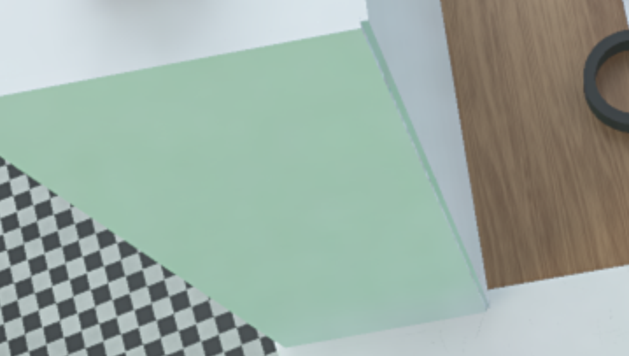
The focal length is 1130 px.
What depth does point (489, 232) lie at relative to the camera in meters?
1.051

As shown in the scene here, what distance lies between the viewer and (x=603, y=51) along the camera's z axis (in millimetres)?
1055

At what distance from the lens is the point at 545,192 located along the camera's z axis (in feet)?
3.447

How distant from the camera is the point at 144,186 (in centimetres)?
63.0

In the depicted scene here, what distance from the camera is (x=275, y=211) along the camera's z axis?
2.274 ft

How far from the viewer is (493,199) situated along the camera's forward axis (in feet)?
3.480

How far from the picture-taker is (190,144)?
1.904ft

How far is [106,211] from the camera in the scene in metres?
0.660

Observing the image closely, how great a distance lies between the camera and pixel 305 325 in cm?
98.7
